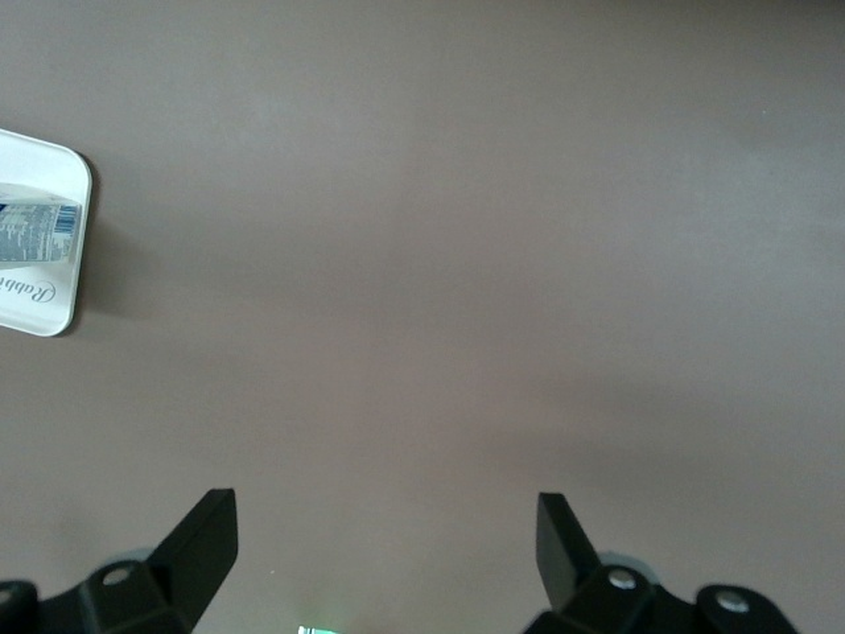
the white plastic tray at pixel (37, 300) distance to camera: 59.5 centimeters
